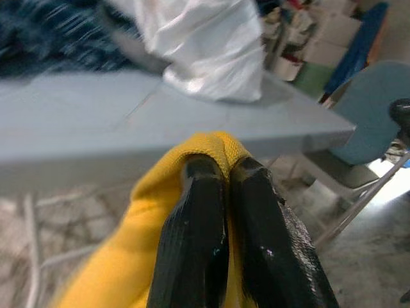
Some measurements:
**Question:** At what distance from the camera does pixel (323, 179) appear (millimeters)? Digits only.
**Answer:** 1019

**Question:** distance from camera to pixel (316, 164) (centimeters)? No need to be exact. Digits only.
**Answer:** 105

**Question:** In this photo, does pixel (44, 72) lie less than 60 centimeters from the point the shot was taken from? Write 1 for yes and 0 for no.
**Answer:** 1

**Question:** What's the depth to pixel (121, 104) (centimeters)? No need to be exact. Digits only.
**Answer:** 31

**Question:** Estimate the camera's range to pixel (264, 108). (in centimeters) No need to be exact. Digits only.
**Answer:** 45

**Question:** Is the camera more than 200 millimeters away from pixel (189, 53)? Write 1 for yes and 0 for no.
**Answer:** 1

